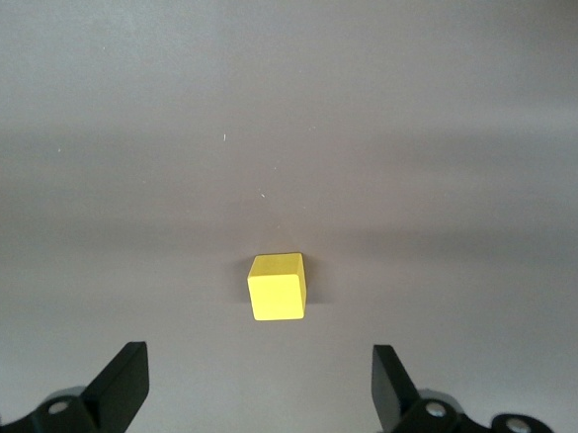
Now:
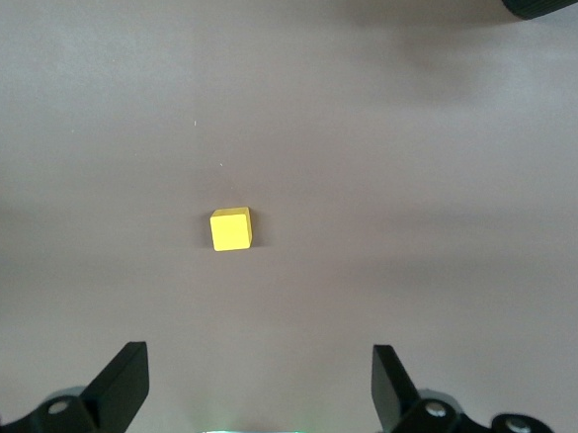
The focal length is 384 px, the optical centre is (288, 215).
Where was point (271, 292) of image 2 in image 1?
[330, 357]
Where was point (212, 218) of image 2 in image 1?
[251, 278]
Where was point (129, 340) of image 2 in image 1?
[153, 401]
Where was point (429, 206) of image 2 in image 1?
[572, 254]
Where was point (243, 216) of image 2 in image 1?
[295, 277]
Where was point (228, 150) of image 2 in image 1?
[273, 175]
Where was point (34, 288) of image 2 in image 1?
[35, 339]
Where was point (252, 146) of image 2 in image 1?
[307, 170]
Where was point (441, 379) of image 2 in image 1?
out of view
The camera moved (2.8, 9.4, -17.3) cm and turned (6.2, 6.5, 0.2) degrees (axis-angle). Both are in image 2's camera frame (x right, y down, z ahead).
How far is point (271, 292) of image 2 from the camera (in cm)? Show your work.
Same point in image 1: (330, 357)
Lens distortion: small
Without the rotation = (330, 357) rotated by (-6.2, -6.5, -0.2) degrees = (288, 405)
Parallax in y = 405 - 292 = 113 px
Pixels from centre = 405 - 215 = 190 px
Depth = (focal length · move down - pixels from centre · move ahead) / parallax = (384 · 9.4 - 190 · (-17.3)) / 113 = (3609.6 - (-3287)) / 113 = 6896.6 / 113 = 61.0 cm
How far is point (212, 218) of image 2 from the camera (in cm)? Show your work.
Same point in image 1: (251, 278)
Lens distortion: small
Without the rotation = (251, 278) rotated by (-6.2, -6.5, -0.2) degrees = (205, 323)
Parallax in y = 323 - 218 = 105 px
Pixels from centre = 323 - 215 = 108 px
Depth = (focal length · move down - pixels from centre · move ahead) / parallax = (384 · 9.4 - 108 · (-17.3)) / 105 = (3609.6 - (-1868.4)) / 105 = 5478 / 105 = 52.2 cm
